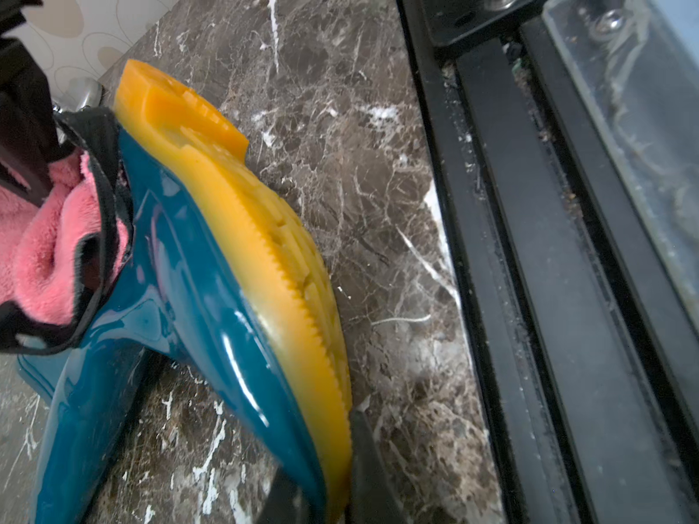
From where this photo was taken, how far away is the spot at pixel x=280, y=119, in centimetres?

22.0 cm.

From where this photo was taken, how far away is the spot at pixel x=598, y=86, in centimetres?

12.8 cm.

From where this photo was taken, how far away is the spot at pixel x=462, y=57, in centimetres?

16.3 cm.

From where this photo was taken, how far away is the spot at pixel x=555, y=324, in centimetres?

11.4 cm.

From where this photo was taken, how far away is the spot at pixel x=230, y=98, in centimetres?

26.2 cm.

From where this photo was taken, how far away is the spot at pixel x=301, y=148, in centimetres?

20.1 cm.

